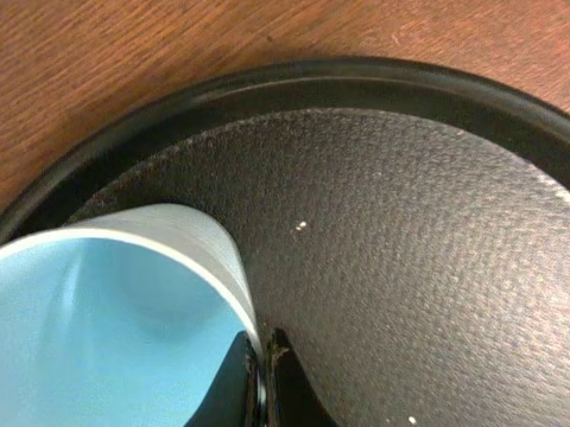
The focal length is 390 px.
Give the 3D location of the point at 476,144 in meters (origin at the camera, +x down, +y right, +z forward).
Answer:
(-0.030, 0.082, 0.170)

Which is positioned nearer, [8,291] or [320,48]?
[8,291]

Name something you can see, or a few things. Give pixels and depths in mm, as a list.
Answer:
- tilted blue cup (88, 320): 128 mm
- round black tray (455, 239): 175 mm

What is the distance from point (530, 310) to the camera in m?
0.18

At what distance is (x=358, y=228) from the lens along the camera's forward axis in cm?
17.2

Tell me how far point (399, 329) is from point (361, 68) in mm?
115

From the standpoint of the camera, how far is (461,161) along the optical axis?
171 mm

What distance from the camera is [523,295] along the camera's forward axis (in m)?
0.18

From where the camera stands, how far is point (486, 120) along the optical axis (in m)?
0.16

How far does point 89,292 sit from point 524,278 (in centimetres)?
18.3

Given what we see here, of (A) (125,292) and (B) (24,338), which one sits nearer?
(B) (24,338)

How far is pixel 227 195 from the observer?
0.17m

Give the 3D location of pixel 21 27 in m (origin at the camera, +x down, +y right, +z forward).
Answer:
(-0.079, -0.112, 0.157)

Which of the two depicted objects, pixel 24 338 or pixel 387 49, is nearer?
pixel 24 338

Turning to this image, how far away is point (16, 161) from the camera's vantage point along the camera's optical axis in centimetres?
16.2

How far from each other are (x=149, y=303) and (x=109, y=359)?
1.02 inches

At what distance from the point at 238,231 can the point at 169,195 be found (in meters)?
0.03

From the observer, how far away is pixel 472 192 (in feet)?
0.57
